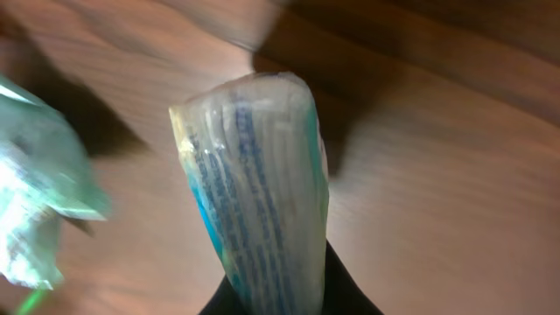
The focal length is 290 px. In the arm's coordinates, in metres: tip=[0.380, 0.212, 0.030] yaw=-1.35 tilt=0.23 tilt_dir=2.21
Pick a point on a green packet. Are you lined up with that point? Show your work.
Green packet: at (51, 192)
Spot straight below the gripper: (296, 188)
Gap right in the picture ≈ -0.092 m
Gap up in the picture ≈ 0.009 m
Picture right, in the arm's axes = (cos(yaw), sin(yaw)) = (cos(-1.35), sin(-1.35)) = (0.219, -0.976)
Picture up, in the arm's axes = (-sin(yaw), cos(yaw)) = (0.976, 0.219)
Move = gap right × picture right + gap up × picture up = -0.092 × (0.219, -0.976) + 0.009 × (0.976, 0.219) = (-0.011, 0.092) m
New position = tip + move = (0.380, 0.212) + (-0.011, 0.092) = (0.369, 0.304) m
Length of the move = √((-0.011)² + 0.092²) = 0.093 m
Lined up (within 0.02 m)? 0.093 ≥ 0.02, so no
